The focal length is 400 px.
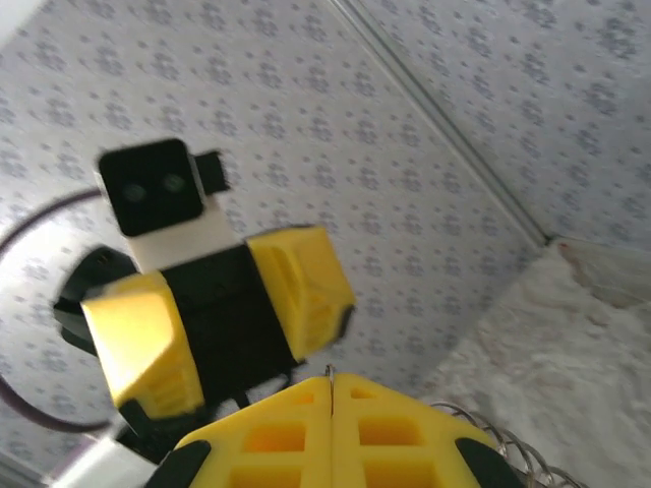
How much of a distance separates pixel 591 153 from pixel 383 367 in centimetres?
54.9

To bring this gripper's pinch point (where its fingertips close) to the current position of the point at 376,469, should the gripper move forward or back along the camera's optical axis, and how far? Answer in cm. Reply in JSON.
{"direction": "back", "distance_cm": 3.5}

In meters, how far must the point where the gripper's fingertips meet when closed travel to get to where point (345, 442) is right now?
0.03

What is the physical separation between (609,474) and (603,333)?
0.658 feet

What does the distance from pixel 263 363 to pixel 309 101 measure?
624mm

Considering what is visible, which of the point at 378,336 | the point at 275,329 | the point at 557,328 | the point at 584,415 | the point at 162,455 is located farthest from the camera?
the point at 378,336

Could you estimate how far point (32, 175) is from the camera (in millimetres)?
653

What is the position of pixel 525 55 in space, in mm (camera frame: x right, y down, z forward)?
(252, -240, 499)

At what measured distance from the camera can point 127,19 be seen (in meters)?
0.64

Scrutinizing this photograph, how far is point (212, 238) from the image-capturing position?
0.675 feet

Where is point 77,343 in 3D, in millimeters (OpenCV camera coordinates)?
(-169, 67, 267)

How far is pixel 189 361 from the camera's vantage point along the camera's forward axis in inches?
4.79

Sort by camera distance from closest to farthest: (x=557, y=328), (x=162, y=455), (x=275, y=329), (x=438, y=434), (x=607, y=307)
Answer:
(x=438, y=434), (x=275, y=329), (x=162, y=455), (x=607, y=307), (x=557, y=328)

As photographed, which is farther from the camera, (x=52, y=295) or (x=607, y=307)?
(x=52, y=295)

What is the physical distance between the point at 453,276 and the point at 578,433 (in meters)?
0.38

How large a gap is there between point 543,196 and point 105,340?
0.80 metres

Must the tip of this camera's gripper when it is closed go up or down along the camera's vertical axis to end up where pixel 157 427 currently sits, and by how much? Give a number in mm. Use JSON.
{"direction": "down", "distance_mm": 32}

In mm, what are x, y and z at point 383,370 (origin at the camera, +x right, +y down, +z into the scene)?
(122, 270, 848)

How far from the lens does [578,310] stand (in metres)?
0.64

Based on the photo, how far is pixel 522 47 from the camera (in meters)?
0.49

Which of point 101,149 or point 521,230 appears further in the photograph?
point 521,230

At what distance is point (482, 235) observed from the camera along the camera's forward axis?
838 millimetres

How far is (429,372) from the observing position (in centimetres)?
87.2

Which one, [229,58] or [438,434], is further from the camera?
[229,58]

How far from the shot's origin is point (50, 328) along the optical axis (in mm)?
699

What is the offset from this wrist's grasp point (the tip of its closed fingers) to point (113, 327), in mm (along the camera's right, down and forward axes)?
(-65, -10, 25)

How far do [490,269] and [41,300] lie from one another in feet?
2.86
